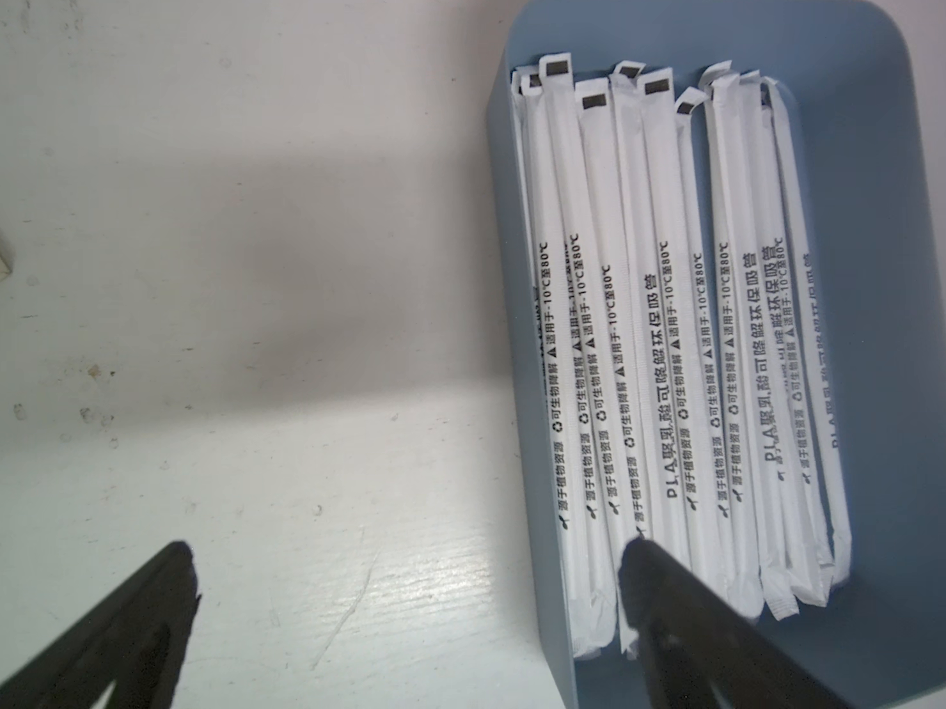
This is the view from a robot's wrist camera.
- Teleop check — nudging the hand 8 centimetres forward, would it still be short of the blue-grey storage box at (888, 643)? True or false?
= False.
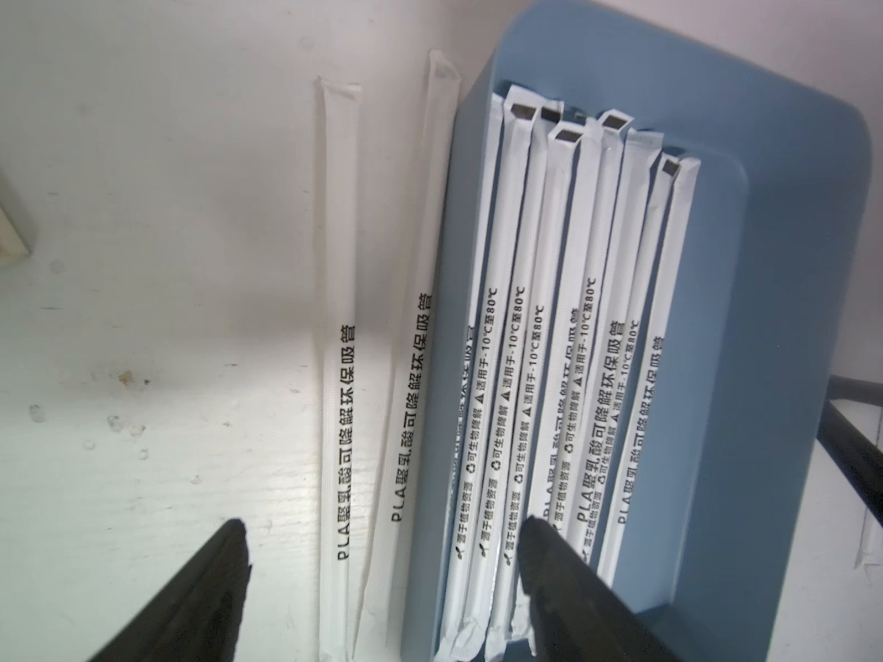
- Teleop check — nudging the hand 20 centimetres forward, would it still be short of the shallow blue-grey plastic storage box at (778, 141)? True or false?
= False.
